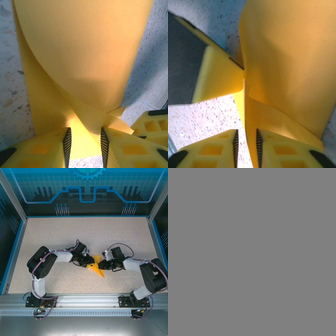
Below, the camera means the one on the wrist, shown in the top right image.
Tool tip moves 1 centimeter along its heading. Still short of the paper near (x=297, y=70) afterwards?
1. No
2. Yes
2. Yes
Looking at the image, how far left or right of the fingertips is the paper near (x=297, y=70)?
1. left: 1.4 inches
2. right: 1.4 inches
2. right: 1.4 inches
